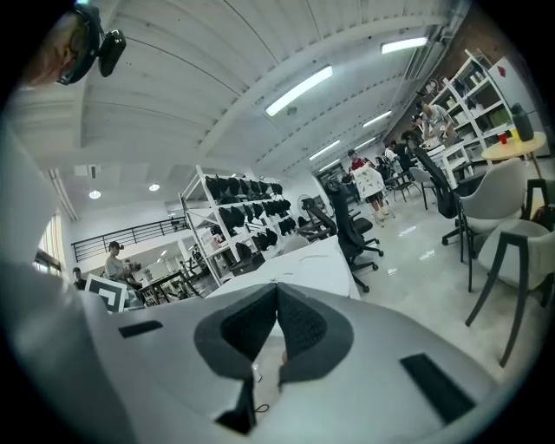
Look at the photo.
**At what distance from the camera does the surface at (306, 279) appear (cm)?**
Around 38.9 centimetres

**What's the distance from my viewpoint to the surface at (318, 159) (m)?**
Around 4.618 metres

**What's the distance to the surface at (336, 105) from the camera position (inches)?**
Around 97.1 inches

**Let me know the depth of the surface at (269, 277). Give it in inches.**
Around 22.3 inches

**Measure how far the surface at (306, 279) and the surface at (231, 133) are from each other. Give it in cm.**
Around 267.8 centimetres

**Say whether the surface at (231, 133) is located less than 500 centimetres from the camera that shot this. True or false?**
True

